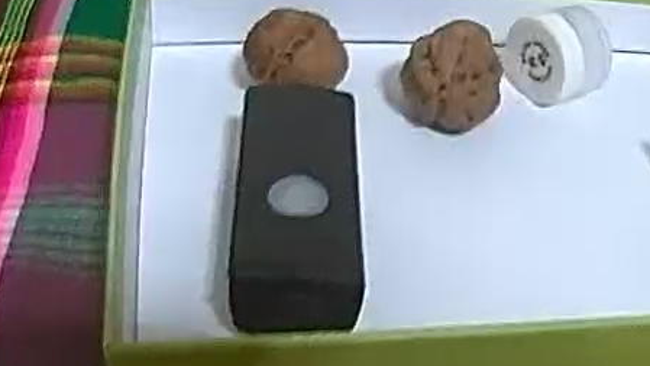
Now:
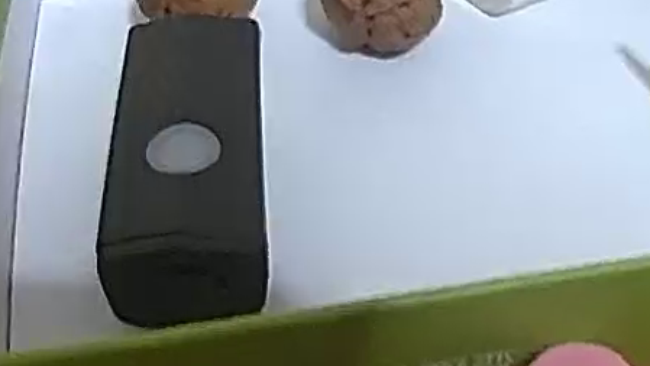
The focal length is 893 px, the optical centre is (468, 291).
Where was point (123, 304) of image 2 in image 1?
[241, 314]
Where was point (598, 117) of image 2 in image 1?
[621, 201]
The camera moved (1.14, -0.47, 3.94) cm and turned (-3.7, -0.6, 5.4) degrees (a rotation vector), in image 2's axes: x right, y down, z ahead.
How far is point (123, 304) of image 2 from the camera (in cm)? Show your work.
In image 1: (241, 314)
Lens distortion: too large to triangulate
Depth: about 13.3 cm
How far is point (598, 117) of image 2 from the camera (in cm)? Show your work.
In image 1: (621, 201)
Lens distortion: small
Corrected for the turn = (621, 201) rotated by (3.7, 0.6, -5.4) degrees = (620, 127)
Parallax in x = 620 - 598 = 22 px
Pixels from centre = 620 - 468 = 152 px
Depth = (focal length * move right - pixels from centre * move ahead) / parallax = (893 * 1.14 - 152 * 3.94) / 22 = (1018.02 - 598.88) / 22 = 419.14 / 22 = 19.1 cm
